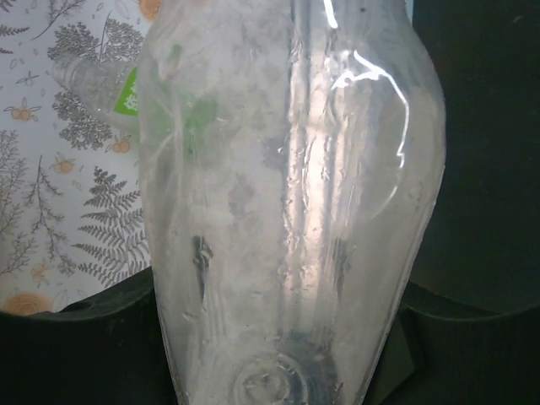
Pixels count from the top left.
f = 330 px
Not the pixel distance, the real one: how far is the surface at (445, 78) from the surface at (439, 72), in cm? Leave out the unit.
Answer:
1.0
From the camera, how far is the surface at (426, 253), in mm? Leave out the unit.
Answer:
376
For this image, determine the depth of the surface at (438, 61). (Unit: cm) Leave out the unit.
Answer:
36.0
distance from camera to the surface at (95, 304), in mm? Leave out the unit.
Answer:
76
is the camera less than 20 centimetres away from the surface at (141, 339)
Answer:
yes
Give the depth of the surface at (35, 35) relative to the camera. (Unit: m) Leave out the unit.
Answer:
0.313
